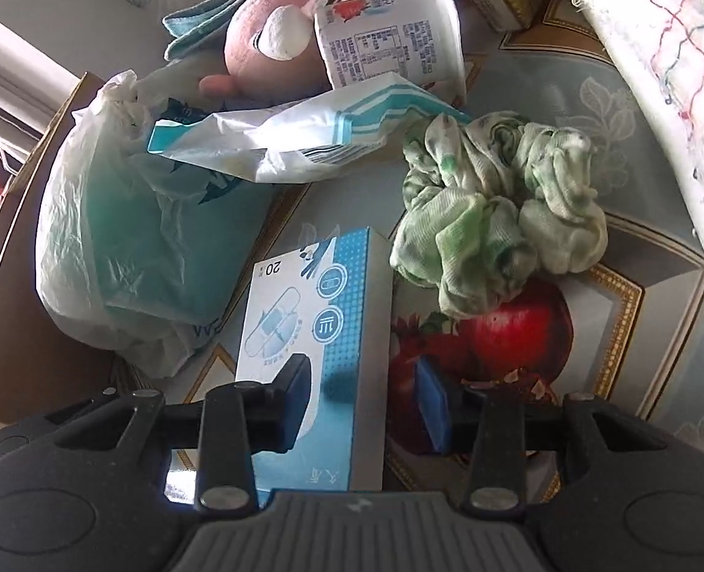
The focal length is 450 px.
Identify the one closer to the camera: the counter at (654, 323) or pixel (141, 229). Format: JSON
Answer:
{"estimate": "counter at (654, 323)"}
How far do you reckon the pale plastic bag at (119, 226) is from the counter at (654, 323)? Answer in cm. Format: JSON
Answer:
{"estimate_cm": 26.3}
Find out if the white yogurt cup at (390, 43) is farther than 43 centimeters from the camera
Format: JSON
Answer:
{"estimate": false}
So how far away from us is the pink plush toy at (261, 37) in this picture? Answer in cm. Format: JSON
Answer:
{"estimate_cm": 21.2}
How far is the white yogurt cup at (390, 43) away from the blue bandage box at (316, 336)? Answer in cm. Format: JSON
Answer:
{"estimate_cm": 13.0}
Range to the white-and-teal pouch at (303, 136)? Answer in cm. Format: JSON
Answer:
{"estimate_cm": 15.2}
